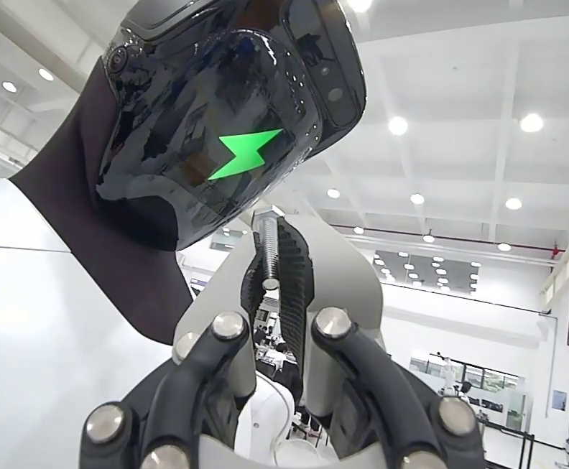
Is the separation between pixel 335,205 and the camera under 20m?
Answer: Yes.
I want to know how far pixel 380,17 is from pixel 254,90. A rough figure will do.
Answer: ~5.2m.
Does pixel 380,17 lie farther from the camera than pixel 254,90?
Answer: Yes.
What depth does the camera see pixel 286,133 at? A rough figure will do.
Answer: ~0.3m.
